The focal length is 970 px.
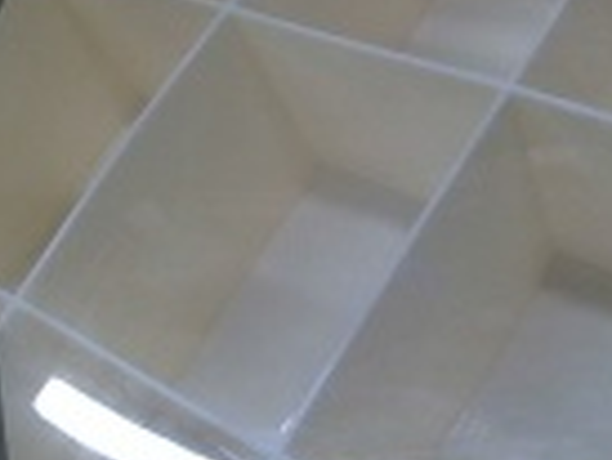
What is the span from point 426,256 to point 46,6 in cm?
10.9

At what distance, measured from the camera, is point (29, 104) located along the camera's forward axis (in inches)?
8.36

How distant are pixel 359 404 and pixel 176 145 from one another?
6.0cm

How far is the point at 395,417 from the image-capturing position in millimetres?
152

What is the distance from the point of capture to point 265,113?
0.190 metres

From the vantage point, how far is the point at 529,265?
16.9 cm

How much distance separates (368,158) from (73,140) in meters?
0.072

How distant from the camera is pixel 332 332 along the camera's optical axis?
18.8 centimetres

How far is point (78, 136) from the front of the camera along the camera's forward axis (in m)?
0.224

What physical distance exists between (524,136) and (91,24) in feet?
0.346

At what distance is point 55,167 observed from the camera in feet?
0.725

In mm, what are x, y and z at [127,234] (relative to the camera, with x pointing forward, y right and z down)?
(171, -31, 1)

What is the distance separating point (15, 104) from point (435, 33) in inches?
3.56

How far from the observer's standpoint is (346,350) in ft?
0.449

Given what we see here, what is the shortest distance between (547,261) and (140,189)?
73 mm

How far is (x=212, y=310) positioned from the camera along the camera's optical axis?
0.195 metres

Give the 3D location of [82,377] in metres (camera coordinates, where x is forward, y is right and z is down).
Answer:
(0.154, -0.036, 0.024)

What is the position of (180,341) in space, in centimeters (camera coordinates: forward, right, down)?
(19.0, -2.4, 2.2)
